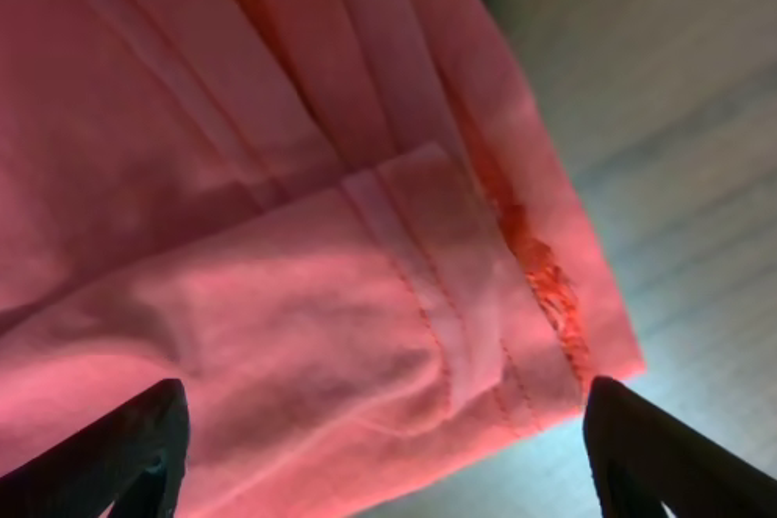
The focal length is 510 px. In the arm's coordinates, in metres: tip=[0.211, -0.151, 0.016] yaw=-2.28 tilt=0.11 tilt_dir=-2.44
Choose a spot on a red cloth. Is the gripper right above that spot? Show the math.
Red cloth: at (233, 196)
Going straight down, the gripper lands at: (372, 342)
Offset right in the picture ≈ -0.027 m
Offset up in the picture ≈ 0.035 m
Picture right, in the arm's axes = (cos(yaw), sin(yaw)) = (cos(-2.28), sin(-2.28)) = (-0.651, -0.759)
Picture up, in the arm's axes = (-sin(yaw), cos(yaw)) = (0.759, -0.651)
Move = offset right × picture right + offset up × picture up = -0.027 × (-0.651, -0.759) + 0.035 × (0.759, -0.651) = (0.044, -0.002) m
Goal = tip + move = (0.211, -0.151) + (0.044, -0.002) = (0.255, -0.153) m
Length of the move = √(0.044² + (-0.002)²) = 0.044 m
Lined up (within 0.02 m)? 0.044 ≥ 0.02, so no
